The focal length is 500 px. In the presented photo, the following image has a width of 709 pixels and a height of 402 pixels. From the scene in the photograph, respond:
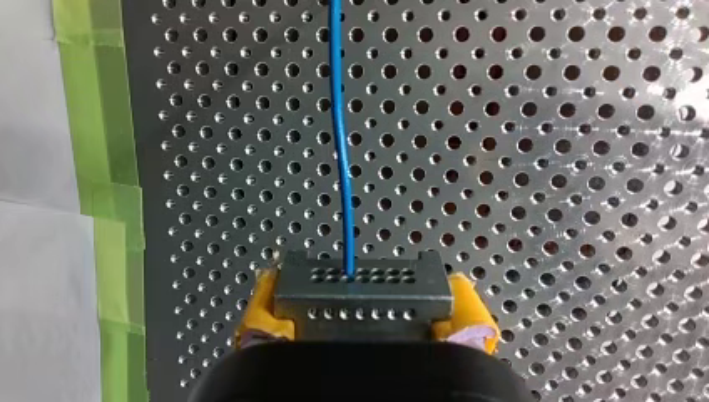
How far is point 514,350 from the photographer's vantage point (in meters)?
0.32

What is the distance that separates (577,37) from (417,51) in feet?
0.28

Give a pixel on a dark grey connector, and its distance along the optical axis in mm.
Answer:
(360,290), 113 mm

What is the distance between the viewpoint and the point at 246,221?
34.1 cm

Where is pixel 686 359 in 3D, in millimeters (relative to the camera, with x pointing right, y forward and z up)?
(197, 301, -86)

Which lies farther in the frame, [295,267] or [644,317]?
[644,317]

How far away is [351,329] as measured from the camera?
11.5 centimetres

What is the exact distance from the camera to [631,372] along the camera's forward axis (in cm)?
30.9

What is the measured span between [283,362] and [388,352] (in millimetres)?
17

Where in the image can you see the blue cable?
(340,143)

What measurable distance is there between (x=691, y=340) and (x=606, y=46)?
0.18 meters

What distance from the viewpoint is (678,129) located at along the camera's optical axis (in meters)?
0.27

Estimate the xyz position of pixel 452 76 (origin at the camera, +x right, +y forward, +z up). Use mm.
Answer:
(55, 290, 80)

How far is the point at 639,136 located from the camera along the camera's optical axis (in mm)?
276

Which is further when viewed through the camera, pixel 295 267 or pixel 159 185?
pixel 159 185

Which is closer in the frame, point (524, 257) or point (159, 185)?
point (524, 257)

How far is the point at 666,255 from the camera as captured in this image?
0.29 meters

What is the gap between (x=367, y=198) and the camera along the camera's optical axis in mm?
318
